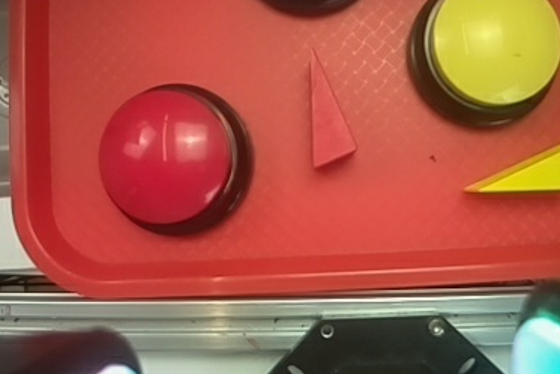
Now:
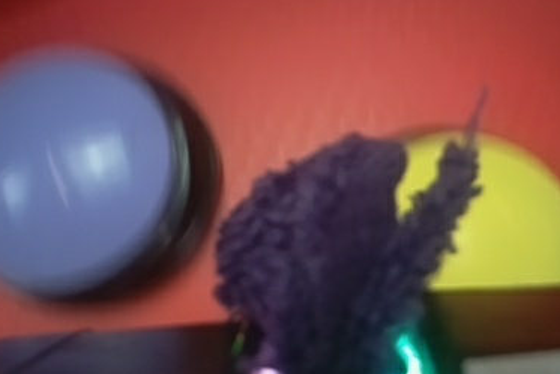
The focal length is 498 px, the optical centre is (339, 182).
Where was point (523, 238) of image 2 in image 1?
[529, 37]
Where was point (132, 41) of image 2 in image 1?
out of view
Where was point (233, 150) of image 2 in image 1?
out of view
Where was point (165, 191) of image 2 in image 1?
out of view
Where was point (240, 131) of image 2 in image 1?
out of view
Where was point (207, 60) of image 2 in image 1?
out of view
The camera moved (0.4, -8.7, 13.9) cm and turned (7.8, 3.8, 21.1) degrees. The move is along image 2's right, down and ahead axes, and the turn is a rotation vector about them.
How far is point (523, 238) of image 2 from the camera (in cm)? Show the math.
Same point in image 1: (529, 37)
Lens distortion: small
Without the rotation = (529, 37) rotated by (-7.8, -3.8, -21.1) degrees = (438, 60)
Parallax in y = 60 − 238 = -178 px
Pixels from centre = 60 − 182 = -122 px
Depth = (focal length × move down − pixels from centre × move ahead) / parallax = (498 × (-8.7) − (-122) × 13.9) / (-178) = (-4332.6 − (-1695.8)) / (-178) = -2636.8 / (-178) = 14.8 cm
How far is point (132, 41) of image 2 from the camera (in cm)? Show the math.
Same point in image 1: out of view, so can't triangulate
Depth by eye ≈ 18.4 cm
